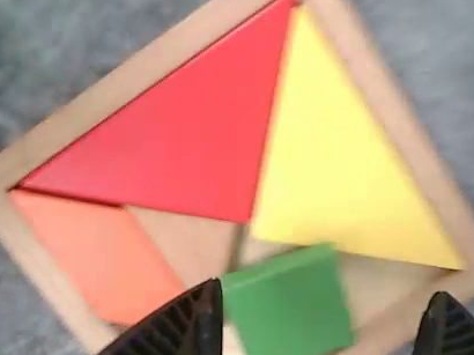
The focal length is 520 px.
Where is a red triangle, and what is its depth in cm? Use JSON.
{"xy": [182, 149], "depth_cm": 15.6}
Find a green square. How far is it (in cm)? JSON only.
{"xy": [284, 302], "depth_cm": 16.4}
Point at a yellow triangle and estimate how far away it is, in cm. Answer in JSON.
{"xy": [339, 186], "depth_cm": 16.1}
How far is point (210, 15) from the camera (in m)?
0.152
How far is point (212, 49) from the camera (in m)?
0.153
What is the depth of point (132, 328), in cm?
10.6
